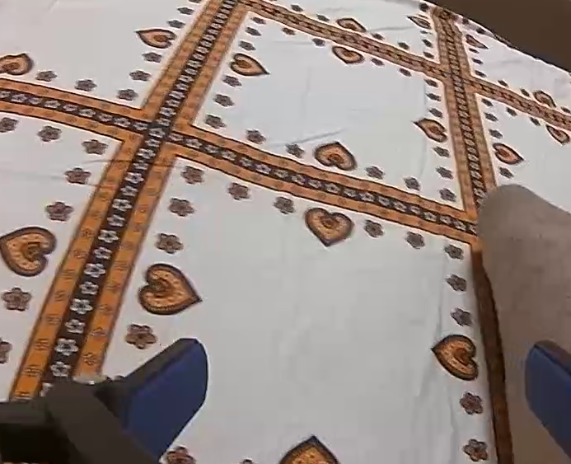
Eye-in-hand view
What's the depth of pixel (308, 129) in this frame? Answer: It's about 376 millimetres away.
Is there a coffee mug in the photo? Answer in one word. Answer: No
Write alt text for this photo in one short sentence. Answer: A white cloth with orange and dark brown bands, hearts and flowers is spread out below a gripper, with a plain beige-brown object at the right.
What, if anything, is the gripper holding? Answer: Nothing, it's empty
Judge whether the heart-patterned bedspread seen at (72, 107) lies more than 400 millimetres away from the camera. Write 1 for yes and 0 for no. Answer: 0
